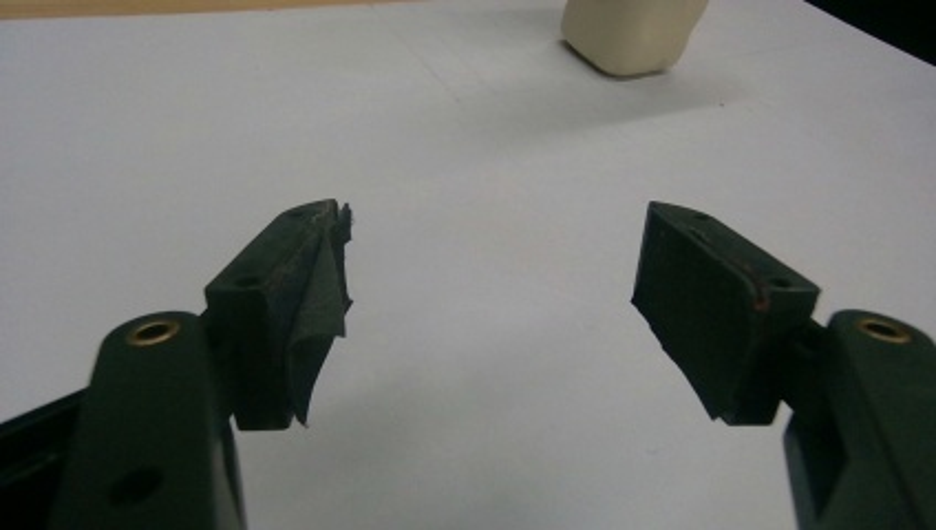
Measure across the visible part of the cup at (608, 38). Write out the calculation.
True size: about 9.2 cm
Edges: (564, 38), (687, 38)
Size in pixels = 687 - 564 = 123 px
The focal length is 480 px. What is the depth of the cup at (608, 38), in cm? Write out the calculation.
Depth = focal length * true size / size in pixels = 480 * 9.2 / 123 = 35.9 cm
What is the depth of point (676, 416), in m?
0.18
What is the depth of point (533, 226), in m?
0.24
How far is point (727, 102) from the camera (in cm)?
37.4
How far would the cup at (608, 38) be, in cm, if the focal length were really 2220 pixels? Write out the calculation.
Depth = focal length * true size / size in pixels = 2220 * 9.2 / 123 = 166.0 cm
